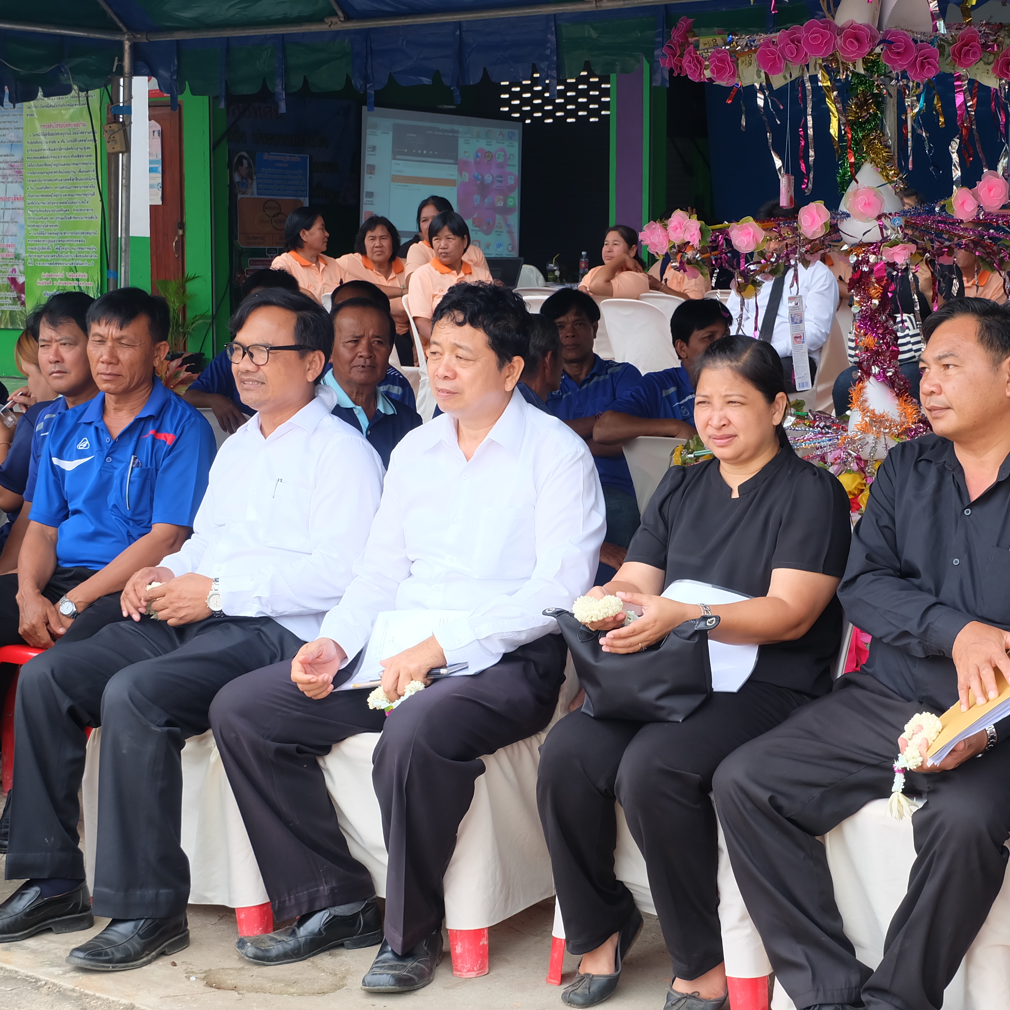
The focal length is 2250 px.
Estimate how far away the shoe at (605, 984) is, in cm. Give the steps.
Opposite edges: (641, 913), (565, 1004)
Physical size across the line of sight ≈ 21.2 cm
Size in the image = √((641 - 565)² + (1004 - 913)²) = 119 px
Distance = focal length × physical size / size in the image = 2250 × 21.2 / 119 = 400.8 cm
